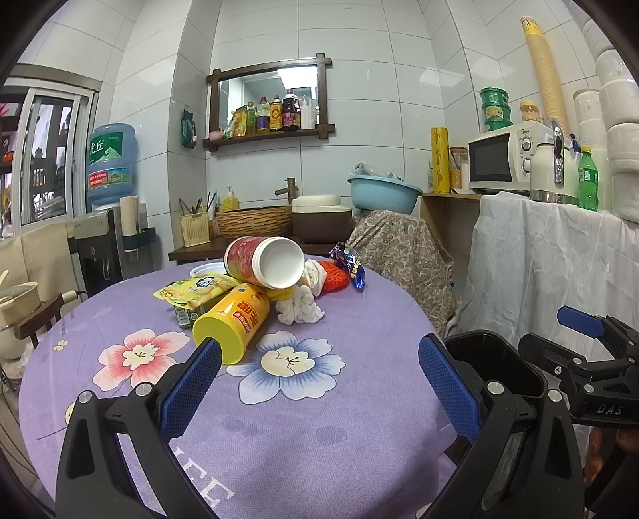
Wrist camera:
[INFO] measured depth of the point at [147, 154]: 890 millimetres
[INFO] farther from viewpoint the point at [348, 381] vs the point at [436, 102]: The point at [436, 102]
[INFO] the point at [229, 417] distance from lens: 191 millimetres
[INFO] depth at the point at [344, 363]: 276 millimetres
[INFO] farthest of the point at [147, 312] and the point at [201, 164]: The point at [201, 164]
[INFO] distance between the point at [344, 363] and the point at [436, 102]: 1591 millimetres
